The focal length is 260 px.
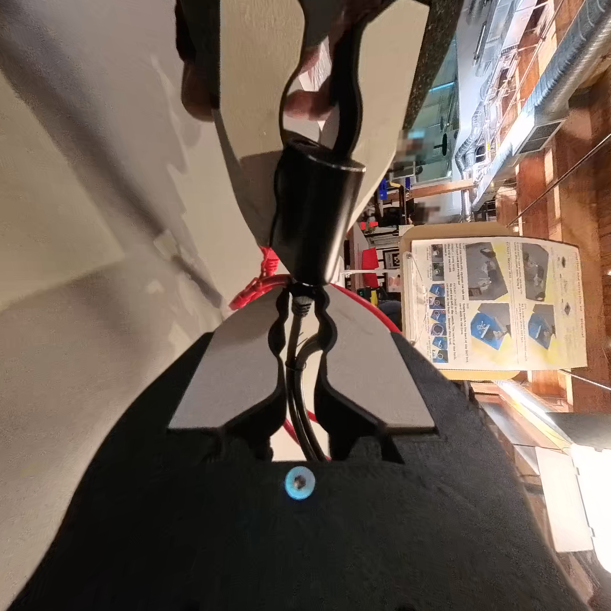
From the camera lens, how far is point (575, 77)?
2.65m

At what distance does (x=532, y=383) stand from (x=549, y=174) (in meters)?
3.61

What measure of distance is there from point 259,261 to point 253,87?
0.673ft

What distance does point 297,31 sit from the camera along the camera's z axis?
84 mm

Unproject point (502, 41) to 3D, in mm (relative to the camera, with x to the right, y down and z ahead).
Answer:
(3535, -4728, 4597)

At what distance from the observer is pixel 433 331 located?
0.55 meters

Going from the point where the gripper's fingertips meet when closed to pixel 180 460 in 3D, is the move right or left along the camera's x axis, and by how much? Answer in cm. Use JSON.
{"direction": "left", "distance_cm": 2.7}

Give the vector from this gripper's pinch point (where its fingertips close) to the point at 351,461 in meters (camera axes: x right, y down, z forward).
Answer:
(0.011, 0.043, -0.088)

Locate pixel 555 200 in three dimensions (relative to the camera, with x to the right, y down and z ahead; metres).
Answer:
(3.645, -1.526, 3.743)

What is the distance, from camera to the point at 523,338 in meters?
0.53

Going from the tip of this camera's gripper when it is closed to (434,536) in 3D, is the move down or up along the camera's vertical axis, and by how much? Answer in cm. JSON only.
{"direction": "down", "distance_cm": 4.7}

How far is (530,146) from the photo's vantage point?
357.3 centimetres

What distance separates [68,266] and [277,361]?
0.12 meters

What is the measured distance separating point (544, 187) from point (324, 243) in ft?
20.87

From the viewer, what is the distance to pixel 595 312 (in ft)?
11.20

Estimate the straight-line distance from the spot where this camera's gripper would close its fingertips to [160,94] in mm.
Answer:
171

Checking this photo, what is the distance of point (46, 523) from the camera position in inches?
4.44

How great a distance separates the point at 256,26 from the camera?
0.08 meters

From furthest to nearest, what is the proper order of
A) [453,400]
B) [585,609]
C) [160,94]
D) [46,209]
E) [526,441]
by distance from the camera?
[526,441] → [160,94] → [46,209] → [453,400] → [585,609]

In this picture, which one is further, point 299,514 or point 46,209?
point 46,209

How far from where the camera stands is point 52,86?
121mm

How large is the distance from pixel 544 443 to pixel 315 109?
5.22 metres

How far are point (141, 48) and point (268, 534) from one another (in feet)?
0.84

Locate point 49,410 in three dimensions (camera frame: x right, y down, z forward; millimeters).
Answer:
(-115, 47, 115)

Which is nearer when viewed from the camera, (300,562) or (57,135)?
(300,562)

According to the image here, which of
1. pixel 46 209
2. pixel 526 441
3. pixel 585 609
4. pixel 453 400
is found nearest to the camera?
pixel 585 609

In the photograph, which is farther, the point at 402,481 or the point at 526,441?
the point at 526,441
